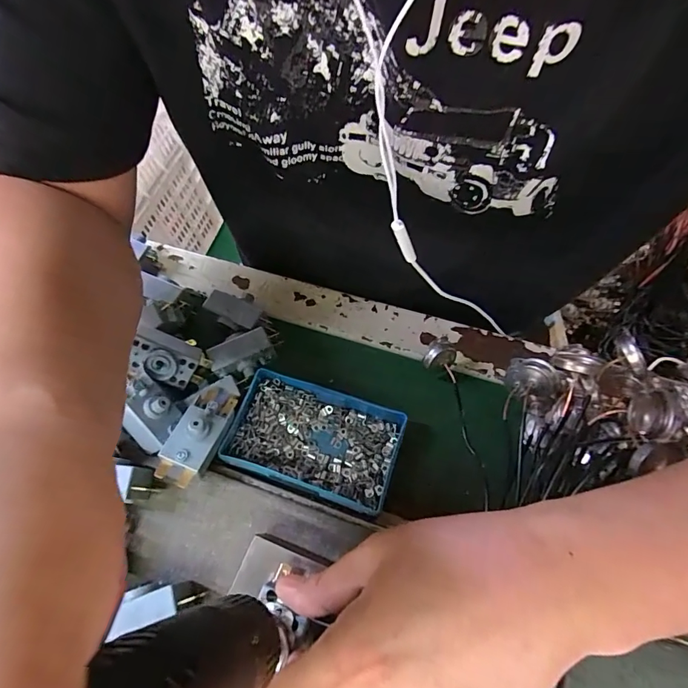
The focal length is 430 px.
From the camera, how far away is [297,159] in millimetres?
266

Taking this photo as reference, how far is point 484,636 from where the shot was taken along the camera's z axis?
0.489ft

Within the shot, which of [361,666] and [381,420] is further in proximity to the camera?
[381,420]

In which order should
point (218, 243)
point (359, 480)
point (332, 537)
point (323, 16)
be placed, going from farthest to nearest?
1. point (218, 243)
2. point (359, 480)
3. point (332, 537)
4. point (323, 16)

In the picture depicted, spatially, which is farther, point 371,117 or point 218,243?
point 218,243

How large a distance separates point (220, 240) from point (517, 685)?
50.63 inches

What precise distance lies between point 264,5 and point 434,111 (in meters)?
0.09

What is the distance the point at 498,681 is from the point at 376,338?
0.23 metres

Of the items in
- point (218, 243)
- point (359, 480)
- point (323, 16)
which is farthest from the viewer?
point (218, 243)

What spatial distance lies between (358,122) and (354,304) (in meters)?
0.15

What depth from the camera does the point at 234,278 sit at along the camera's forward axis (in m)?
0.38

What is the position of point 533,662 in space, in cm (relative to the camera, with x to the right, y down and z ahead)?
(6.6, 11.0, 15.0)

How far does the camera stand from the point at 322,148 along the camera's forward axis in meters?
0.26

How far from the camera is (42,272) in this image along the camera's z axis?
0.551ft

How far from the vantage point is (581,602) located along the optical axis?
0.15m

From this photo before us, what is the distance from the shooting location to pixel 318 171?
27.6cm

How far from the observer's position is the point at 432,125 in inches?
8.44

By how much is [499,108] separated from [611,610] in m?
0.21

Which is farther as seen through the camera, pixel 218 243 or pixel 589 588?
pixel 218 243

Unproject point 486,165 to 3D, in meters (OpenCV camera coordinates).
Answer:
(0.074, -0.093, 0.227)

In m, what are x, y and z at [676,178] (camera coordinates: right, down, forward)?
(0.152, -0.076, 0.198)

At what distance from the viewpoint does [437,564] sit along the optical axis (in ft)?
0.54

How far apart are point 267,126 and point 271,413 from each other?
0.621 ft
